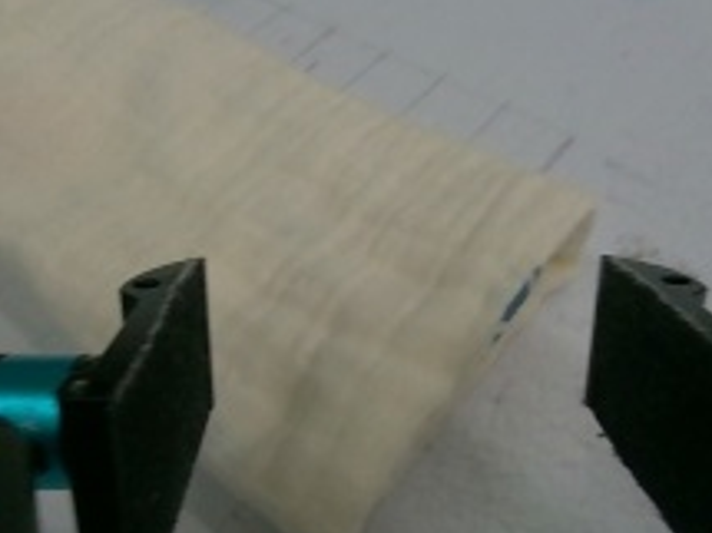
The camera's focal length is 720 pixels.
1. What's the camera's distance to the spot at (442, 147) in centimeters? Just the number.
14.6
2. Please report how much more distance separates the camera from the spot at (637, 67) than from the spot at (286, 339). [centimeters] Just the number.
7.3
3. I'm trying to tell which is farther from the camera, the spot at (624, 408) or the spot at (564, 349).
spot at (564, 349)
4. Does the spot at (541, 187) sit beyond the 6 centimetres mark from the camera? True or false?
true
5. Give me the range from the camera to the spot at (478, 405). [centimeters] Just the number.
13.8
